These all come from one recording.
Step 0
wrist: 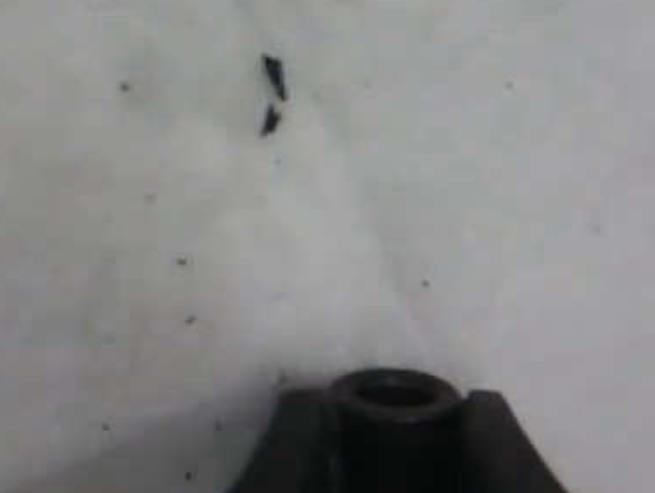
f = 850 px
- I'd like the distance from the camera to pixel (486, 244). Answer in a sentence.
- It's roughly 13.6 cm from the lens.
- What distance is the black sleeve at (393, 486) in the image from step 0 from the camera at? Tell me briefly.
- Maybe 10.5 cm.
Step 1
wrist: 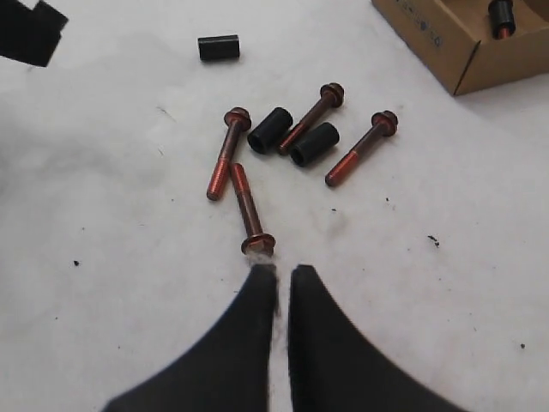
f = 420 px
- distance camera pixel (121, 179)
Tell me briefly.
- Depth: 28.1 cm.
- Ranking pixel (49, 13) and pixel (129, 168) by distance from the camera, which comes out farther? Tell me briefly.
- Looks like pixel (129, 168).
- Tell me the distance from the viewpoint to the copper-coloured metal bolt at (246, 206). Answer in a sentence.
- Its depth is about 25.8 cm.
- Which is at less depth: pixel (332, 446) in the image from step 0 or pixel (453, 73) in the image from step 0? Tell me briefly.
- Pixel (332, 446) in the image from step 0, I think.
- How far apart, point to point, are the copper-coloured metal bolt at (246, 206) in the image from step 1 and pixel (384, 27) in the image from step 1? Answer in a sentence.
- I get 23.8 cm.
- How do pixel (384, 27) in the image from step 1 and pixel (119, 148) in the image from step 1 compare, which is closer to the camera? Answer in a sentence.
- Pretty sure it's pixel (119, 148) in the image from step 1.
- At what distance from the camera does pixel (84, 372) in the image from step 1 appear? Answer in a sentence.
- That's 21.0 cm.
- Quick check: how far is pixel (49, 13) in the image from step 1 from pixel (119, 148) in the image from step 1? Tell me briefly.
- Straight line: 9.6 cm.
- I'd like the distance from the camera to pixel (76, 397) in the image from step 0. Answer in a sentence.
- I'd say 12.5 cm.
